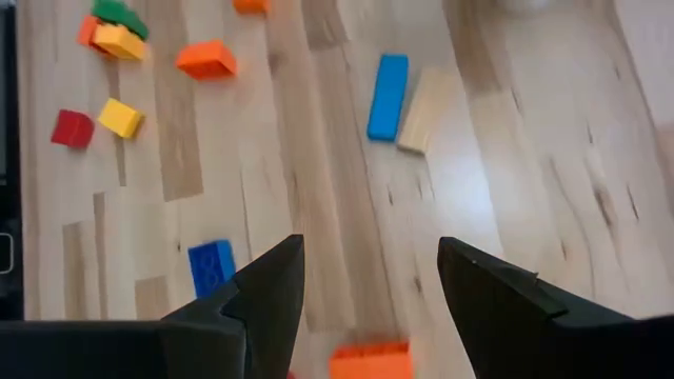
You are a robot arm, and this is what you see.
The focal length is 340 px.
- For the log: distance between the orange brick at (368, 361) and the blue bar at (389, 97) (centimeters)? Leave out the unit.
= 21.9
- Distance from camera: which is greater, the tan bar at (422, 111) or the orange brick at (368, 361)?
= tan bar
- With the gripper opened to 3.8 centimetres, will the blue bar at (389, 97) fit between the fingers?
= yes
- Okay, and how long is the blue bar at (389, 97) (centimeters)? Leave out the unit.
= 8.0
